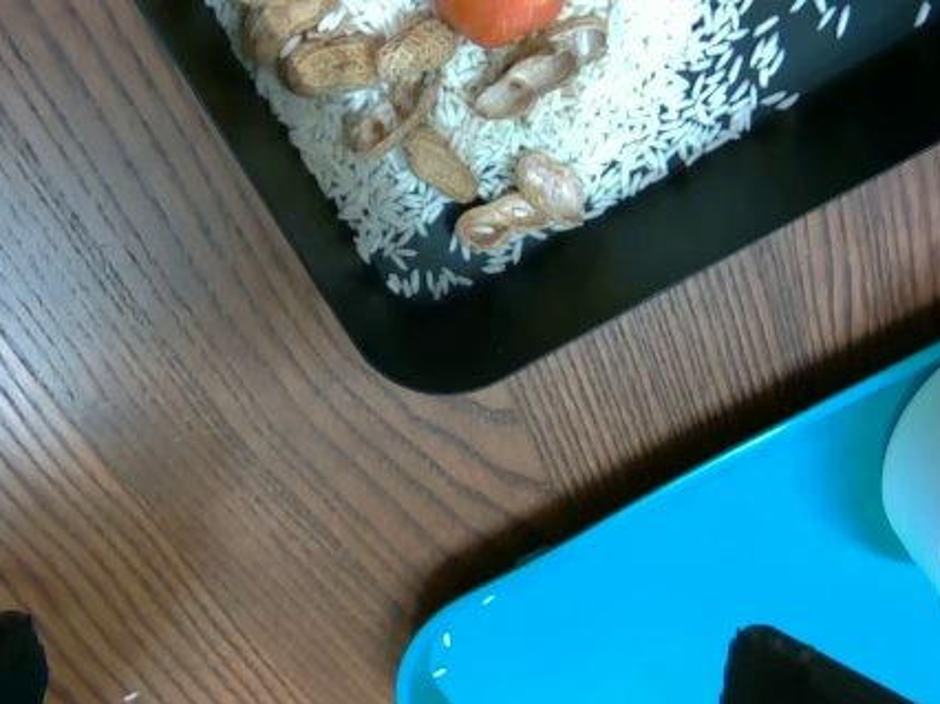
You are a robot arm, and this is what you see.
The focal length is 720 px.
The gripper, to aim squarely at the black tray at pixel [901, 87], must move in the image up.
Along where the gripper points, the separation between its tips and the black tray at pixel [901, 87] is 118 mm.
The arm's lateral step to align the jaws with the black tray at pixel [901, 87] is 126 mm to the right.
